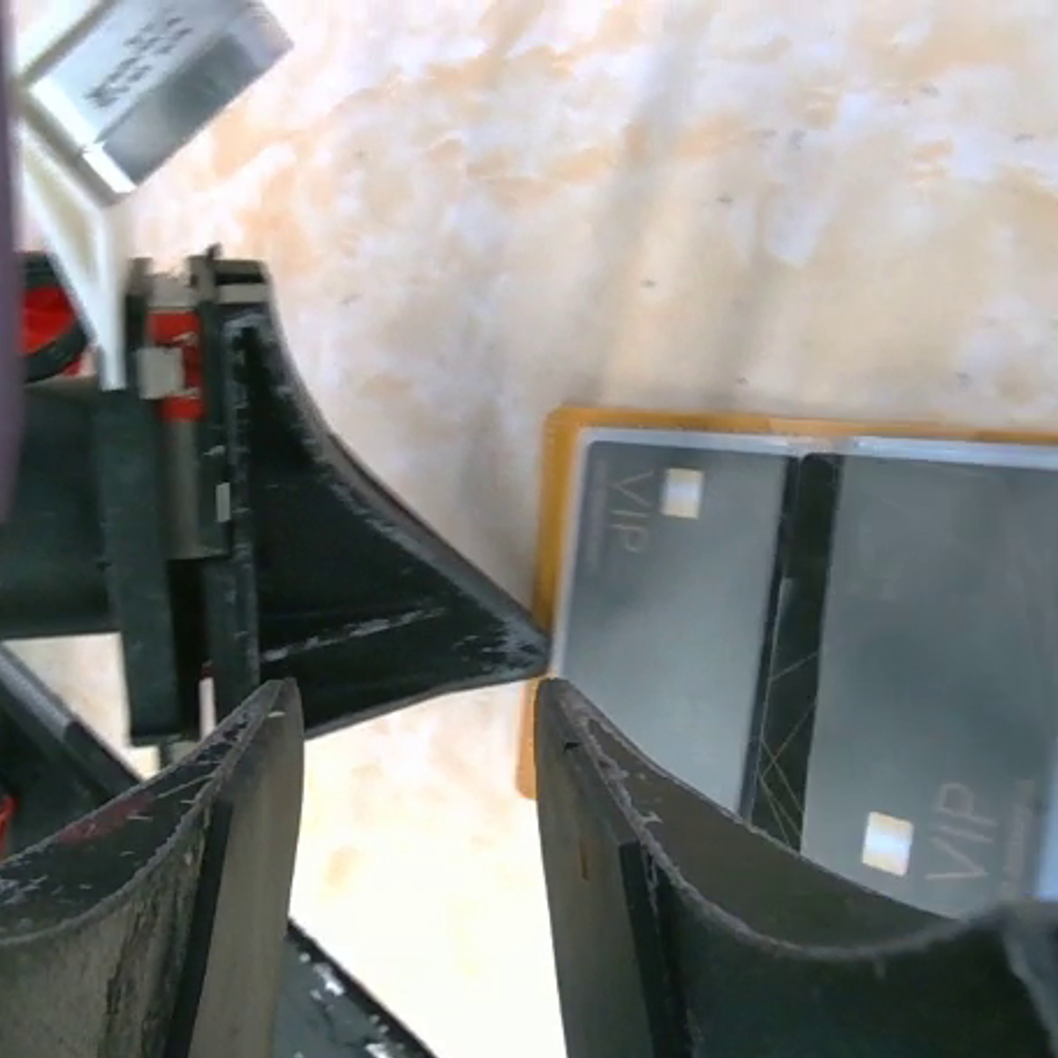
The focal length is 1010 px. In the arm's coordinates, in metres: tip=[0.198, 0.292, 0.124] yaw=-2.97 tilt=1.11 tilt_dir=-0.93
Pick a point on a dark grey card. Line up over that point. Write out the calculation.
Dark grey card: at (660, 625)
Going straight down, the gripper lands at: (726, 677)
Offset right in the image ≈ -0.015 m
Offset up in the image ≈ 0.012 m
Image right, in the arm's axes = (cos(yaw), sin(yaw)) = (cos(-2.97), sin(-2.97)) = (-0.985, -0.171)
Image up, in the arm's axes = (-sin(yaw), cos(yaw)) = (0.171, -0.985)
Move = offset right * image right + offset up * image up = -0.015 * (-0.985, -0.171) + 0.012 * (0.171, -0.985) = (0.017, -0.009) m
Goal = tip + move = (0.198, 0.292) + (0.017, -0.009) = (0.215, 0.283) m
Length of the move = sqrt(0.017^2 + (-0.009)^2) = 0.019 m
Lined up before moving (within 0.02 m)? 0.019 < 0.02, so yes
